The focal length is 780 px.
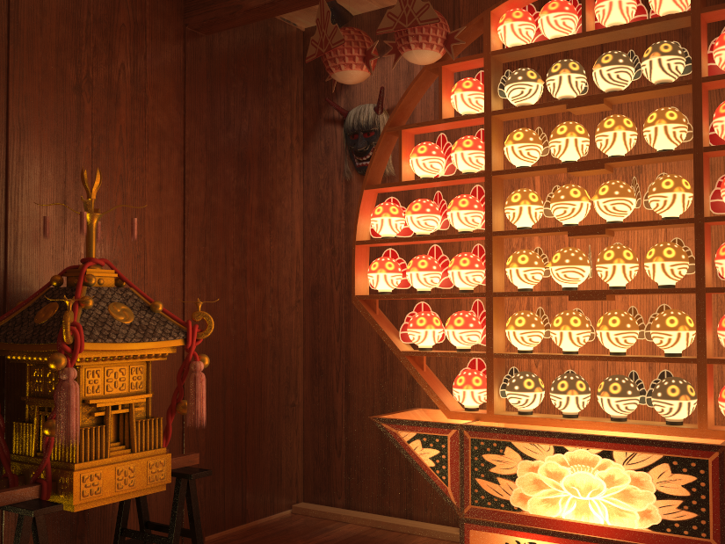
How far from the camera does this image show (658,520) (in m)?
2.29

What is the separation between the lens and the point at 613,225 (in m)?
2.54

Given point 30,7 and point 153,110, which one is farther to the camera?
point 153,110

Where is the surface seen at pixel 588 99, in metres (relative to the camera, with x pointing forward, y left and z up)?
(2.62, -0.77, 0.59)

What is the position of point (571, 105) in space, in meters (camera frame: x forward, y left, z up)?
(2.65, -0.72, 0.57)

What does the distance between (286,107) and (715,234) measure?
219 cm

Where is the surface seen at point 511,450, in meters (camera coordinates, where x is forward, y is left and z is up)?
(2.58, -0.50, -0.60)

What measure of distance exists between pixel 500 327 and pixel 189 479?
1235 mm

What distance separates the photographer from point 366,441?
3839mm

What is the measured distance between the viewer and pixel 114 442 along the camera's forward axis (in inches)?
103

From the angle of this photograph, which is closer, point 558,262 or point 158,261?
point 558,262

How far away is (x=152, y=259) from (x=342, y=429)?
4.27 ft

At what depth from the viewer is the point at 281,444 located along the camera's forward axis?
3927 millimetres

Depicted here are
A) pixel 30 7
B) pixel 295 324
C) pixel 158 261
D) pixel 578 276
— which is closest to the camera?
pixel 578 276

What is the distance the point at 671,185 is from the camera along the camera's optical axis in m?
2.43

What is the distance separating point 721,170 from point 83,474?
2.52m

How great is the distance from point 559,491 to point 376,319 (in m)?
1.00

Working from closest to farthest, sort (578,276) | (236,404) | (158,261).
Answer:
(578,276) < (158,261) < (236,404)

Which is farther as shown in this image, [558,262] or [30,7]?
[30,7]

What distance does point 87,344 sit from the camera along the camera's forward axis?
241cm

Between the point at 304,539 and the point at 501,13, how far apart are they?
7.78 ft

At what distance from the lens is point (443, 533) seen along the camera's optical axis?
11.2ft

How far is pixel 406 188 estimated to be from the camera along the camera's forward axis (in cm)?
310
